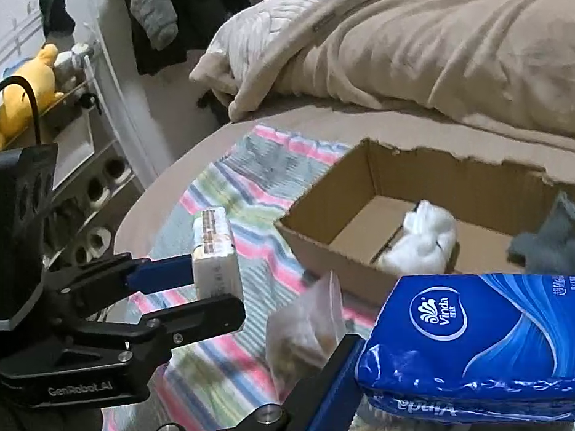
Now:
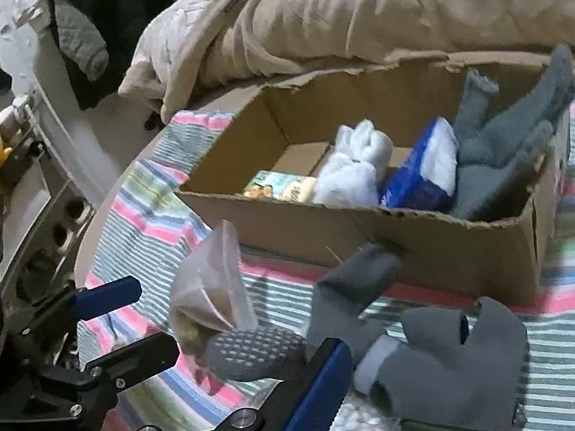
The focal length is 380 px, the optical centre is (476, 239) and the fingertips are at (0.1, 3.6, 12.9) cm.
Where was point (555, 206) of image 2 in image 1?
out of view
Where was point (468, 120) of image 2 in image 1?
[552, 234]
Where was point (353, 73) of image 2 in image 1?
[456, 156]
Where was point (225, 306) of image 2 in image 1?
[329, 348]
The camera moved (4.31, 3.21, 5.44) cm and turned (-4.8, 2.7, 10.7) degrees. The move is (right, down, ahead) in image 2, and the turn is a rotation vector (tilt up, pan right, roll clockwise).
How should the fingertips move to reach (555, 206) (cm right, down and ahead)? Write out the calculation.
Match in image 1: out of view, so can't triangulate
Estimated depth ~ 18.7 cm
Right of the camera = (x - centre x) * depth / focal length = (555 - 476) * 18.7 / 380 = 3.9 cm
Down from the camera = (y - centre y) * depth / focal length = (206 - 239) * 18.7 / 380 = -1.6 cm
Offset = (right, down, depth) - fingertips = (3.9, -1.6, 18.7) - (0.1, 3.6, 12.9) = (3.8, -5.2, 5.8) cm
Between the fingers? no
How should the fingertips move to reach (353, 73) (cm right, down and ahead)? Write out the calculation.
Match in image 1: (456, 156)
Lens distortion: too large to triangulate
Estimated depth ~ 24.3 cm
Right of the camera ~ -8.8 cm
Down from the camera ~ -11.8 cm
Offset = (right, down, depth) - fingertips = (-8.8, -11.8, 24.3) - (0.1, 3.6, 12.9) = (-8.9, -15.4, 11.4) cm
Between the fingers? no
